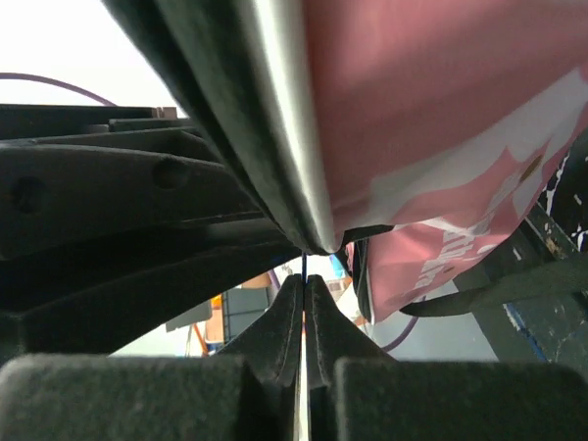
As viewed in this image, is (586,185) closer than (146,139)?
No

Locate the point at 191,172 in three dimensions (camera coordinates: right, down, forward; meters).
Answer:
(-0.027, -0.013, 0.115)

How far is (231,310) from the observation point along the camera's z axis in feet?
8.385

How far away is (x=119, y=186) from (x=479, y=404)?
0.308 feet

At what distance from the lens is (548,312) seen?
30.3 centimetres

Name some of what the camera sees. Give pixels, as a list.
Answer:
- pink bag (443, 104)

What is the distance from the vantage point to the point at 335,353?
0.079m

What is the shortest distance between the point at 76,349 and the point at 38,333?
10mm

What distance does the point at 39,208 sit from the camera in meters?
0.091

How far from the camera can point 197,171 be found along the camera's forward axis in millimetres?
116

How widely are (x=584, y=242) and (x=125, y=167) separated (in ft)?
0.888

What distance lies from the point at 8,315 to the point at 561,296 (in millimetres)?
318

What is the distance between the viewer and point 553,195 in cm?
27.9

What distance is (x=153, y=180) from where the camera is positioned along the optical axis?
0.359 ft

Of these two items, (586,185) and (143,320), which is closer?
(143,320)

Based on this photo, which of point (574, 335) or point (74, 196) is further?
point (574, 335)

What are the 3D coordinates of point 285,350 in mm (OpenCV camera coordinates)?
(-2, 25, 81)

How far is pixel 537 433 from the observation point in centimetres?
2.9
